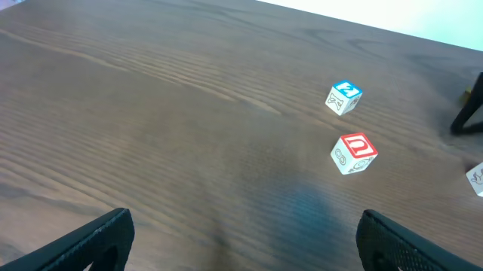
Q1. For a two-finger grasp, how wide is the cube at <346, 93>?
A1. 3.9 centimeters

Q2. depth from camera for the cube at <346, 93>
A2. 30.8 centimeters

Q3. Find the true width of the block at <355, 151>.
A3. 4.2 centimeters

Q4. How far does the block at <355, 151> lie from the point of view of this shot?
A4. 24.6 centimeters

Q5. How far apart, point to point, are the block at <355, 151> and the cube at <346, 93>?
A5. 9.4 centimeters

